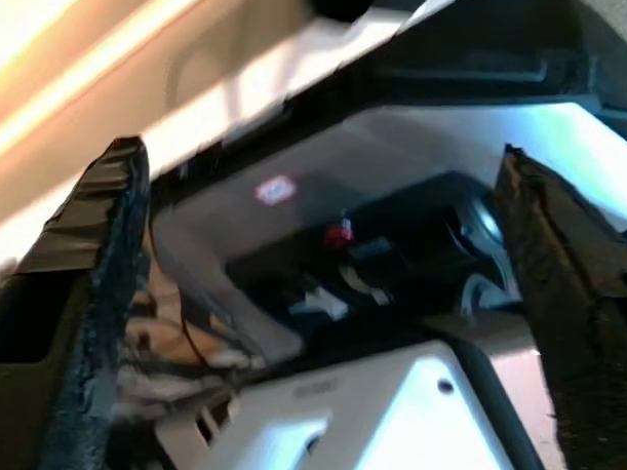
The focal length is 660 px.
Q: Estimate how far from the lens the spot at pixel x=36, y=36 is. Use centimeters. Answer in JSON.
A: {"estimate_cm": 34.1}
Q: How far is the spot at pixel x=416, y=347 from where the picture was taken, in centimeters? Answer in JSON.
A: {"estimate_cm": 45.2}
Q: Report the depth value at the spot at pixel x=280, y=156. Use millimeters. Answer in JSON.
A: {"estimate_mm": 532}
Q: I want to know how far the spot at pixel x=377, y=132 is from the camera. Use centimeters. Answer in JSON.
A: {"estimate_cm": 49.8}
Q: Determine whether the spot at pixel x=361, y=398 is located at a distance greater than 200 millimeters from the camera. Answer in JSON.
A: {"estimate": true}
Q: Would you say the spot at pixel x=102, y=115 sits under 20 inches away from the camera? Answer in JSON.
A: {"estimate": true}
